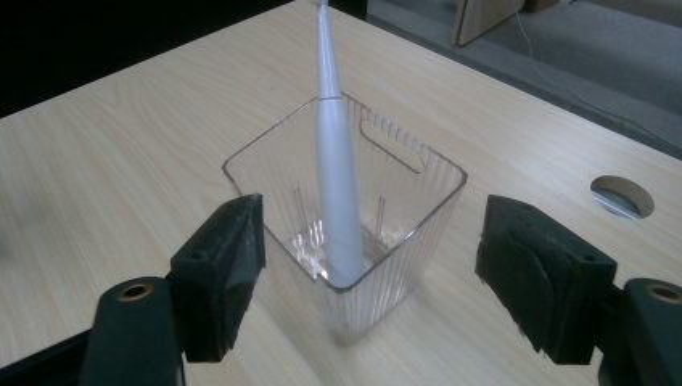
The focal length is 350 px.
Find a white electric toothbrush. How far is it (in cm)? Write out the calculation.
Pixel: (335, 176)
Opposite edges: (318, 144), (352, 141)
Apparent size = sqrt((352 - 318)^2 + (144 - 141)^2) = 34 px
Actual size: about 2.1 cm
Depth = focal length * actual size / apparent size = 350 * 2.1 / 34 = 21.6 cm
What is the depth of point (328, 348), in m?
0.237
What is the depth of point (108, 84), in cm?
45.1
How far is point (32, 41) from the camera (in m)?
0.473
